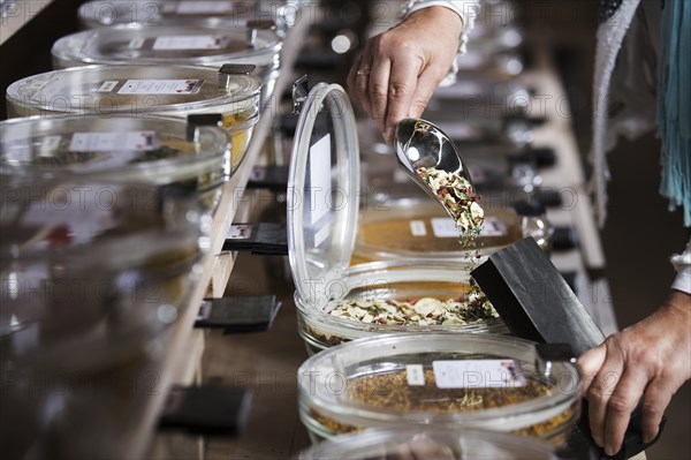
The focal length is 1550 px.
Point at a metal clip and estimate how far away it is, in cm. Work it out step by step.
Location: (552, 356)
Edges: (536, 364), (570, 348)
Span in the image = sqrt((570 - 536)^2 + (364 - 348)^2) = 38 px
Real span: about 2.9 cm
Distance from the camera = focal length * real span / span in the image = 1550 * 2.9 / 38 = 118.3 cm
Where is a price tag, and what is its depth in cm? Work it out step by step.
Location: (320, 179)
Edges: (316, 223), (324, 136)
Span in the image = sqrt((324 - 316)^2 + (223 - 136)^2) = 87 px
Real span: about 7.8 cm
Distance from the camera = focal length * real span / span in the image = 1550 * 7.8 / 87 = 139.0 cm
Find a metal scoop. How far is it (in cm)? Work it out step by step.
Location: (426, 151)
Edges: (396, 125), (471, 185)
Span in the image = sqrt((471 - 396)^2 + (185 - 125)^2) = 96 px
Real span: about 8.9 cm
Distance from the camera = focal length * real span / span in the image = 1550 * 8.9 / 96 = 143.7 cm
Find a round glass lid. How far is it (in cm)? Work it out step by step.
Location: (129, 90)
Edges: (7, 92), (260, 85)
Span in the image = sqrt((260 - 7)^2 + (92 - 85)^2) = 253 px
Real span: about 21.4 cm
Distance from the camera = focal length * real span / span in the image = 1550 * 21.4 / 253 = 131.1 cm
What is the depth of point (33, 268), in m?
1.036
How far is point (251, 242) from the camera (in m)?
1.284
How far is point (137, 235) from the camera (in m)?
1.006
